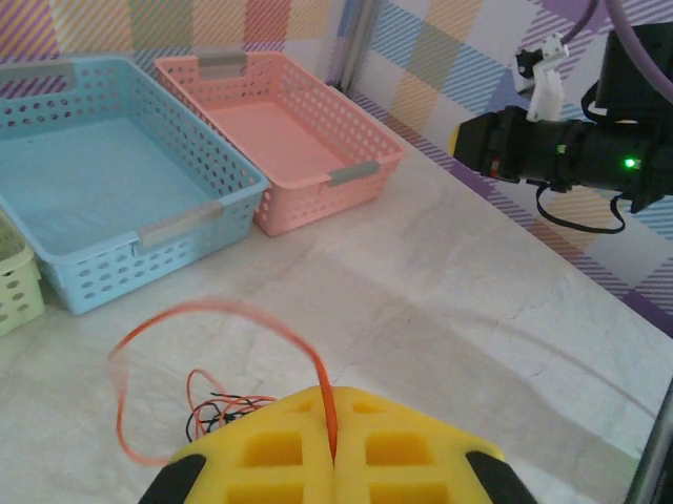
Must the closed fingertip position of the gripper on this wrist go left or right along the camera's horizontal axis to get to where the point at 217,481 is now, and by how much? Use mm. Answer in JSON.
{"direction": "left", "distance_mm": 17}

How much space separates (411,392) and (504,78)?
52.5 centimetres

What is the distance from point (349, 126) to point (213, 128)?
20.8 centimetres

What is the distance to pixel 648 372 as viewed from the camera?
0.485 metres

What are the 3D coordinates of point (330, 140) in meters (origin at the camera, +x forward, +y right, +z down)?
(0.623, 0.000, -0.171)

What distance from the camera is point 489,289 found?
51.5 cm

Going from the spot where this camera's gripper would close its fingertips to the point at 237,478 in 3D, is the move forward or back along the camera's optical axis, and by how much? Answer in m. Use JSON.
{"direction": "back", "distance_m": 0.034}

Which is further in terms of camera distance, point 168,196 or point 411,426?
point 168,196

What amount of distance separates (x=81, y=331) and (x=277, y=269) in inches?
7.48

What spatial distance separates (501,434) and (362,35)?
0.717 metres

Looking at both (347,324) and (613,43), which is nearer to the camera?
(613,43)

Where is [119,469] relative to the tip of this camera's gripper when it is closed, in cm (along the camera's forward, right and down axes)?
(19.2, -14.8, 11.6)

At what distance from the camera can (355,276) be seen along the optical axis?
1.546ft

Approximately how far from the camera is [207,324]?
380 millimetres

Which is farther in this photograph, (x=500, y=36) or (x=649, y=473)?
(x=500, y=36)

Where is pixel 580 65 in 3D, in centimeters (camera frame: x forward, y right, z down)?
(57.3, 35.1, -26.4)

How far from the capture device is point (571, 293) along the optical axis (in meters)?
0.552

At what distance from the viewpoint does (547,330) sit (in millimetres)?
491

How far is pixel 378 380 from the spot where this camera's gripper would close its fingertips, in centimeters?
30.8

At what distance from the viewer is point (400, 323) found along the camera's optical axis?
1.442 ft

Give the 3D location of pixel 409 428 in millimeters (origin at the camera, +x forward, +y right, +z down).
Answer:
(71, 14, 30)

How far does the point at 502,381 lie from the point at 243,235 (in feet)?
1.029

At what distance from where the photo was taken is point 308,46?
75.1cm

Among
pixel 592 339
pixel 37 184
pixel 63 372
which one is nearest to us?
pixel 63 372

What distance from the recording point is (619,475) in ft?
1.251

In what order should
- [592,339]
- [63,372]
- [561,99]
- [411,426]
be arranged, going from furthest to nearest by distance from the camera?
[592,339], [561,99], [63,372], [411,426]

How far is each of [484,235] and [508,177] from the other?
0.206 metres
